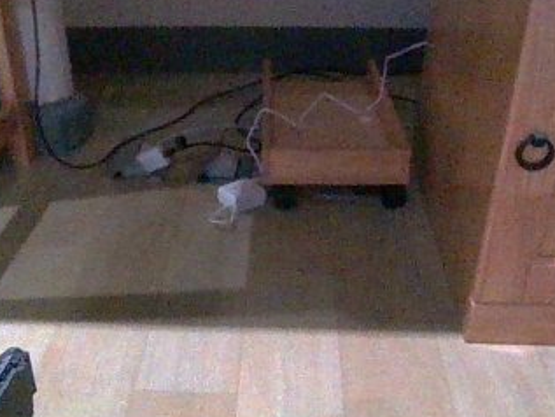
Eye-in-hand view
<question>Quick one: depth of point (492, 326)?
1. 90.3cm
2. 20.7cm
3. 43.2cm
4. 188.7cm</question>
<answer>1.</answer>
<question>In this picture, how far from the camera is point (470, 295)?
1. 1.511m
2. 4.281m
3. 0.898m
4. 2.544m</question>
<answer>3.</answer>
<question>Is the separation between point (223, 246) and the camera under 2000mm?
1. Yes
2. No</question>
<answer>1.</answer>
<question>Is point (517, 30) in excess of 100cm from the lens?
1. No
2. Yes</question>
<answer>1.</answer>
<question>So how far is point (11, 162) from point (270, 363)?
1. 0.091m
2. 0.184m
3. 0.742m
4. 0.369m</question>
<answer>3.</answer>
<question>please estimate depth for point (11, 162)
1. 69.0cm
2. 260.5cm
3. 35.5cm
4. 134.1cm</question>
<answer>4.</answer>
